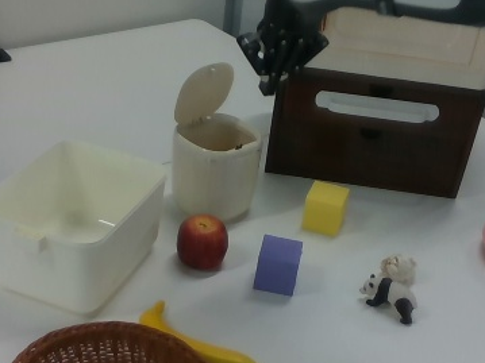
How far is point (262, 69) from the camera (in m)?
1.08
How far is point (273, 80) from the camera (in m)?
1.12
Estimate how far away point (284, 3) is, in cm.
99.0
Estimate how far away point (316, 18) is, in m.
1.00
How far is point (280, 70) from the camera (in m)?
1.10
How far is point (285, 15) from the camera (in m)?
1.00
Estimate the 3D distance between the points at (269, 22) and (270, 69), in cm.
8.1
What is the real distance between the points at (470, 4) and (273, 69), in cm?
40.6
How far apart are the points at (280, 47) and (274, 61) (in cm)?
2.5
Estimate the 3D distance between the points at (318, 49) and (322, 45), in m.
0.008
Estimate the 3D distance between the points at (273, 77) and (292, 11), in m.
0.13
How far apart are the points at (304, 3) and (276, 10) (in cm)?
17.4
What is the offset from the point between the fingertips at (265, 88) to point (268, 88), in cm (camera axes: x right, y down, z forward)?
0.3, 0.3, -1.7
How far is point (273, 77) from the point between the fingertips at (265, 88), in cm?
3.4
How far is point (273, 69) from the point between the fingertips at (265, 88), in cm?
5.0
